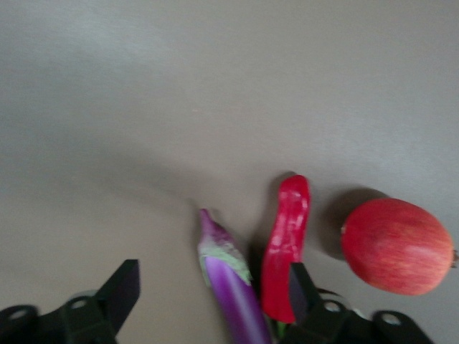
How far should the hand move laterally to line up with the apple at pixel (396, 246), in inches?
right 5.1in

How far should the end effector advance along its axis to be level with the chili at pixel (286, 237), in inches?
2.8in

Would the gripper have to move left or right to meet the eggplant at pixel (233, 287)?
right

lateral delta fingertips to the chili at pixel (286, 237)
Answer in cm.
right 5.6cm

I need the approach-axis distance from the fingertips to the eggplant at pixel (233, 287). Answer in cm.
7.5cm

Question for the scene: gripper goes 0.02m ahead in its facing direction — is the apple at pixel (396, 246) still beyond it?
yes

